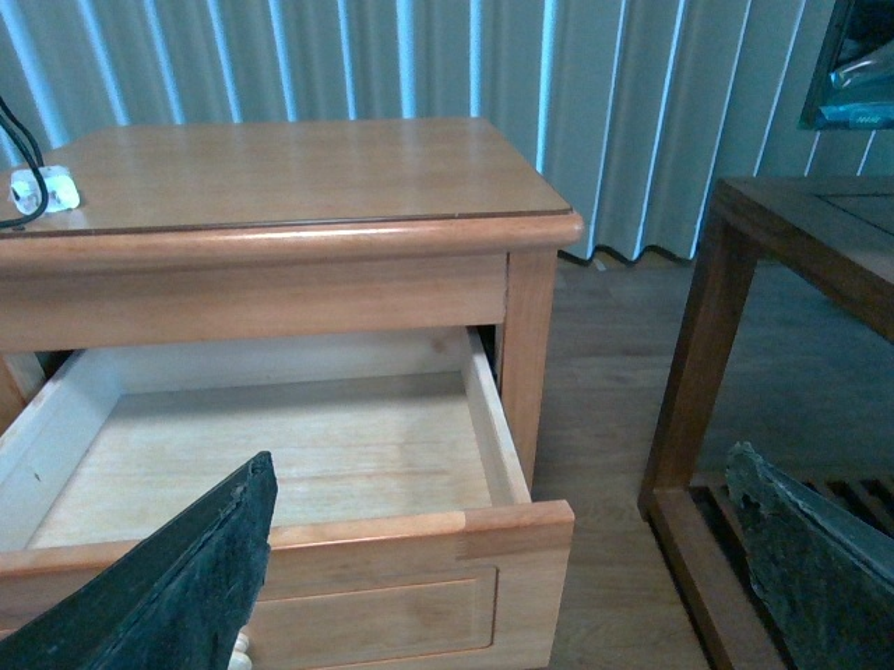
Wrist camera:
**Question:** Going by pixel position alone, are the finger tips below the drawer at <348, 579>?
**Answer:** No.

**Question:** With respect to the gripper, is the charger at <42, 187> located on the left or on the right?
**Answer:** Left.

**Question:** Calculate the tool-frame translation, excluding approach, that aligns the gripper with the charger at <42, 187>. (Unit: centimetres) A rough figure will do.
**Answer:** 29cm left, then 3cm down.

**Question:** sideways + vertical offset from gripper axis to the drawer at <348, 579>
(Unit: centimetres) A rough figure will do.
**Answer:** 6cm left, then 17cm down.

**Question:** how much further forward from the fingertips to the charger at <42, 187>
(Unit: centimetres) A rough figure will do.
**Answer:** 30cm.

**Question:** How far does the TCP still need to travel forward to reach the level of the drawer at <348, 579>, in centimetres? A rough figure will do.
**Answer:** 10cm.

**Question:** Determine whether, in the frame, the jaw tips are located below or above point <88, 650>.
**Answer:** Above.

